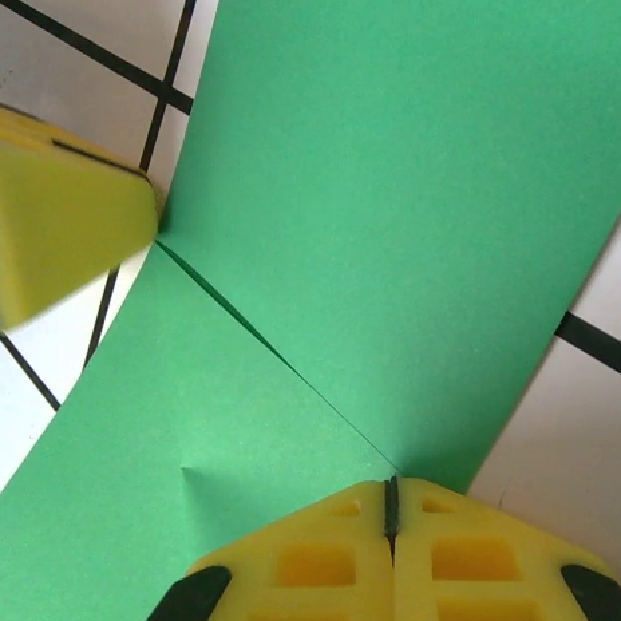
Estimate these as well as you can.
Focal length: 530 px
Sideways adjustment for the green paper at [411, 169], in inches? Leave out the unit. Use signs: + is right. 0.1
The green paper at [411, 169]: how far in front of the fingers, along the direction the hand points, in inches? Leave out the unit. 1.0
